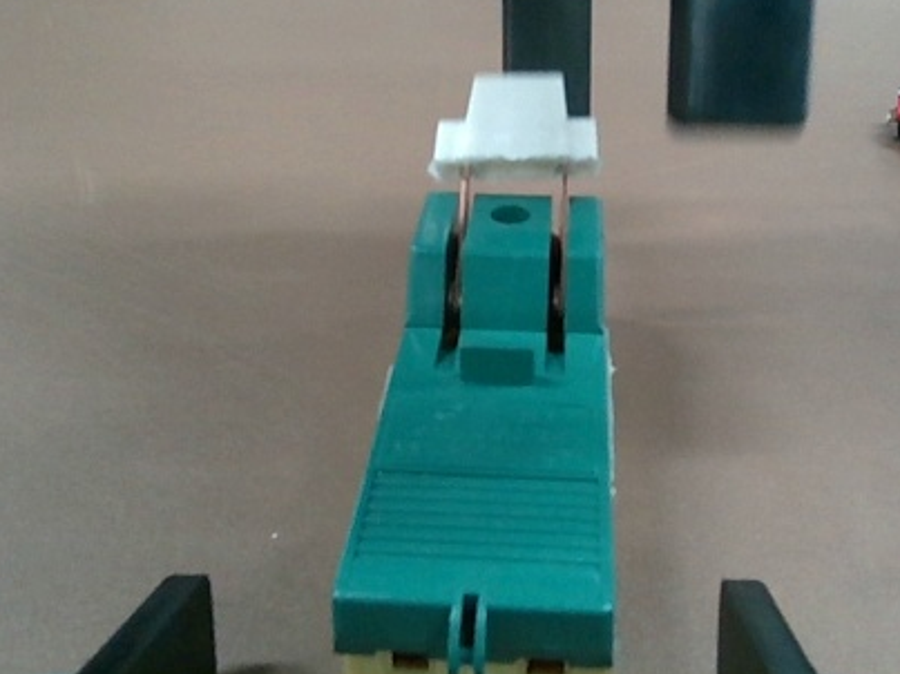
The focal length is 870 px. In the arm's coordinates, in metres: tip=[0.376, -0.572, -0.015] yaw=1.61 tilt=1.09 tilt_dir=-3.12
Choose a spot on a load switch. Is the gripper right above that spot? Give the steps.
Load switch: pixel (481, 472)
Where the gripper would land: (466, 629)
Gap right in the image ≈ 0.003 m
Gap up in the image ≈ 0.003 m
Image right, in the arm's axes = (cos(yaw), sin(yaw)) = (cos(1.61), sin(1.61)) = (-0.039, 0.999)
Image up, in the arm's axes = (-sin(yaw), cos(yaw)) = (-0.999, -0.039)
Move = gap right * image right + gap up * image up = 0.003 * (-0.039, 0.999) + 0.003 * (-0.999, -0.039) = (-0.003, 0.003) m
Goal = tip + move = (0.376, -0.572) + (-0.003, 0.003) = (0.373, -0.569) m
Length of the move = sqrt((-0.003)^2 + 0.003^2) = 0.004 m
Lined up (within 0.02 m)? 0.004 < 0.02, so yes
